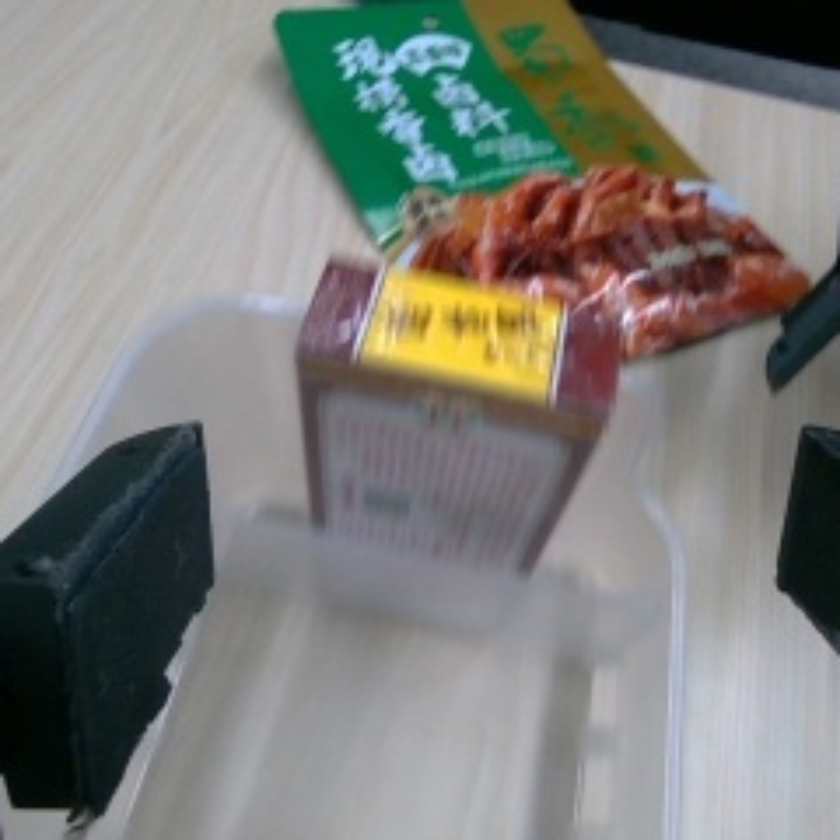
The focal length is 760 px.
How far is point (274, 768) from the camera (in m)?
0.213
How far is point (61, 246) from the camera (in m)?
0.310
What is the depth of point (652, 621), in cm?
20.2
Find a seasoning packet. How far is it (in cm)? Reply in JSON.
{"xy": [526, 183], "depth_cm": 33.2}
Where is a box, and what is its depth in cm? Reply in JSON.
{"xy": [460, 376], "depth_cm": 13.8}
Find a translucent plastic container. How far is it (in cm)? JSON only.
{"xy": [421, 698], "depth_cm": 22.6}
